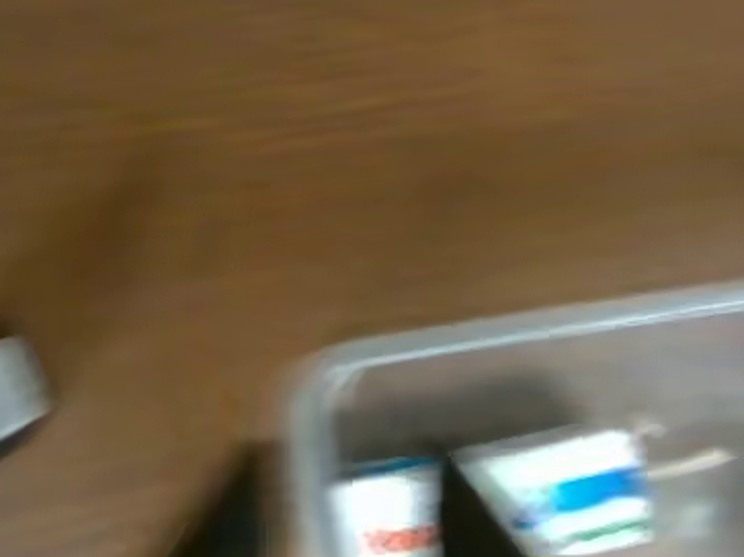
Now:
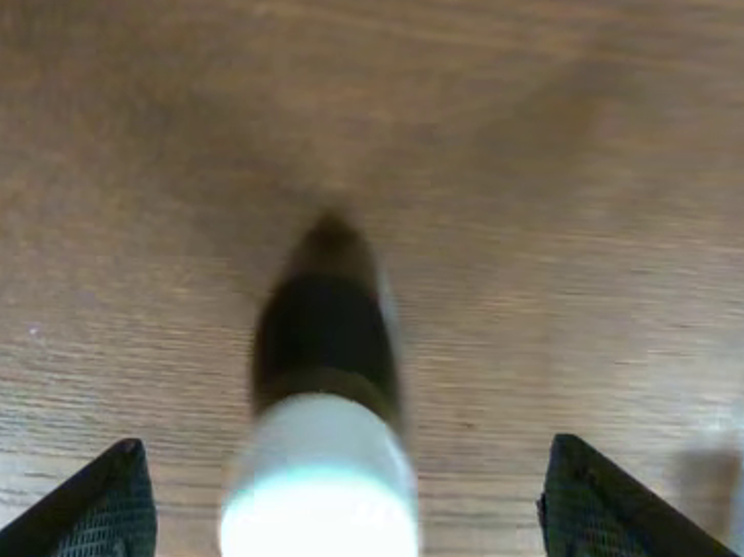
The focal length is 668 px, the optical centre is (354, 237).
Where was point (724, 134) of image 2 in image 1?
[231, 202]
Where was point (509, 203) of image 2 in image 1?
[103, 281]
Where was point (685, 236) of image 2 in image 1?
[228, 273]
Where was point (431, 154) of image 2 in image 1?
[42, 262]
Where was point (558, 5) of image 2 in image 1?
[99, 151]
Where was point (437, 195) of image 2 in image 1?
[54, 288]
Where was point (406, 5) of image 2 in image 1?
[3, 174]
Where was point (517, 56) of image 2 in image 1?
[82, 188]
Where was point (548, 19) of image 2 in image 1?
[95, 161]
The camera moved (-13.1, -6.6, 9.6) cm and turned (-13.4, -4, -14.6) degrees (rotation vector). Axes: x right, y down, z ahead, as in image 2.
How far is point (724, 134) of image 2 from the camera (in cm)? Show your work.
Same point in image 1: (231, 202)
Lens distortion: small
Without the rotation = (231, 202) rotated by (13.4, 4, 14.6) degrees = (307, 18)
Disparity in x = 307 − 724 = -417 px
Pixels from centre = 307 − 354 = -47 px
Depth = (focal length × move right − pixels from centre × move ahead) / disparity = (668 × (-13.1) − (-47) × 9.6) / (-417) = (-8750.8 − (-451.2)) / (-417) = -8299.6 / (-417) = 19.9 cm
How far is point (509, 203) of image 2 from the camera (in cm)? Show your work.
Same point in image 1: (103, 281)
Lens distortion: small
Without the rotation = (103, 281) rotated by (13.4, 4, 14.6) degrees = (167, 67)
Disparity in x = 167 − 509 = -342 px
Pixels from centre = 167 − 354 = -187 px
Depth = (focal length × move right − pixels from centre × move ahead) / disparity = (668 × (-13.1) − (-187) × 9.6) / (-342) = (-8750.8 − (-1795.2)) / (-342) = -6955.6 / (-342) = 20.3 cm
